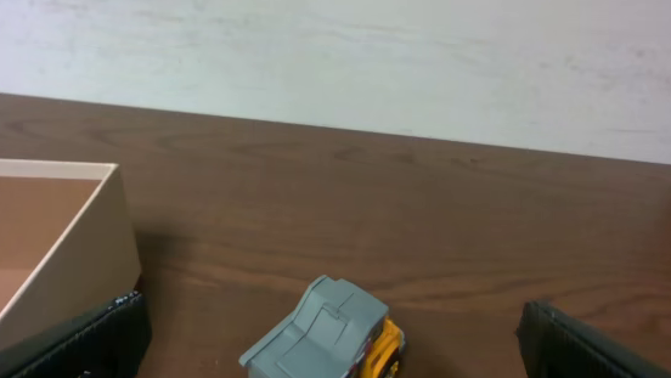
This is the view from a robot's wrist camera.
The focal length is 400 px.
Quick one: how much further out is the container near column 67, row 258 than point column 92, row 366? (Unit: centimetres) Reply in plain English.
Subtracting the depth of point column 92, row 366 from that of the container near column 67, row 258 gives 13.6 cm.
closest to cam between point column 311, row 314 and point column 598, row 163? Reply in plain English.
Of point column 311, row 314 and point column 598, row 163, the one in front from the camera's view is point column 311, row 314.
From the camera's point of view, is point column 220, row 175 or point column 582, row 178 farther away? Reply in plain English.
Out of point column 582, row 178 and point column 220, row 175, the one further from the camera is point column 582, row 178.
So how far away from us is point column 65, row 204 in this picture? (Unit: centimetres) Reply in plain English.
The picture puts point column 65, row 204 at a depth of 28.2 cm.
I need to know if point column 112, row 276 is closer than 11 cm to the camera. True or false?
false
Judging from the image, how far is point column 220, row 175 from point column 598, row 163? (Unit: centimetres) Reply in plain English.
The direct distance between point column 220, row 175 and point column 598, row 163 works out to 55.4 cm.
